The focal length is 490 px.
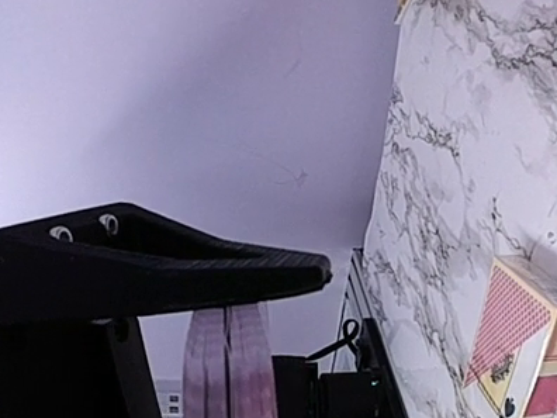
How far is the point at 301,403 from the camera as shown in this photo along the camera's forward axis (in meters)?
0.43

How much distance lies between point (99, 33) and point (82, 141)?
0.440 ft

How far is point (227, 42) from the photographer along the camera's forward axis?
0.51 meters

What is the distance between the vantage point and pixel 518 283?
8.47 inches

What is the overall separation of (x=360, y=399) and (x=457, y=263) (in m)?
0.20

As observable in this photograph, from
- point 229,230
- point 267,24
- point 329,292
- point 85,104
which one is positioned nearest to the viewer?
point 267,24

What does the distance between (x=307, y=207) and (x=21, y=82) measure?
386 mm

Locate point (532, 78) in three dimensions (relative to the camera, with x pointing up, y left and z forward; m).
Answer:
(0.073, -0.138, 0.235)

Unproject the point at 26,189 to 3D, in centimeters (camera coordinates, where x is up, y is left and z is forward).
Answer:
(2.9, 33.2, 57.8)

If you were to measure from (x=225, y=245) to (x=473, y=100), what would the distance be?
250 millimetres

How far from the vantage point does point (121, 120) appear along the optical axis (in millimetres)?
543

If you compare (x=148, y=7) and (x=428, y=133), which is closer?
(x=428, y=133)

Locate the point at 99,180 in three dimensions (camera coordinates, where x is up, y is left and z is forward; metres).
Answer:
(0.037, 0.224, 0.579)

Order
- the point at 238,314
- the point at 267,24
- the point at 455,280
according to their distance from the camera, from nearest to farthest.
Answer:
the point at 238,314 → the point at 455,280 → the point at 267,24

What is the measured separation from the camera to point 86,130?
0.55 meters

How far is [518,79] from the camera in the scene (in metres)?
0.25

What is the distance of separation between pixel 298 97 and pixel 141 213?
42.7cm

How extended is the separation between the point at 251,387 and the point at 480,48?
0.977ft

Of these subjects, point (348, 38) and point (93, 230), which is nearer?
point (93, 230)

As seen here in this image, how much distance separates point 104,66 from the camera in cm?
51.0

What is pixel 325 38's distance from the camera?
0.51 meters

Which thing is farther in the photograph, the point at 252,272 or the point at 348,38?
the point at 348,38

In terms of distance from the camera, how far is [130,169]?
1.883ft
